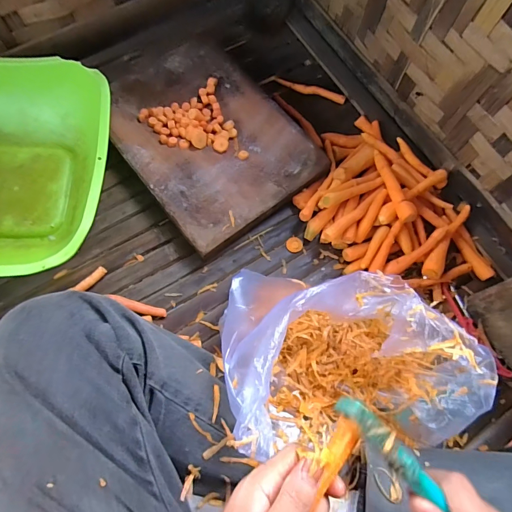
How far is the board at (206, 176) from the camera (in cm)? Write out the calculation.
Opposite edges: (145, 56), (268, 215)
True size ≈ 29.0 cm
Size in the image = √((268 − 145)² + (215 − 56)²) = 201 px
Focal length ≈ 350 px
Distance = focal length × true size / size in the image = 350 × 29.0 / 201 = 50.5 cm
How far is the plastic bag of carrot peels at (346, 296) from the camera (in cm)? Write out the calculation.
Opposite edges: (223, 366), (496, 366)
True size ≈ 26.4 cm
Size in the image = 496 − 223 = 273 px
Distance = focal length × true size / size in the image = 350 × 26.4 / 273 = 33.8 cm
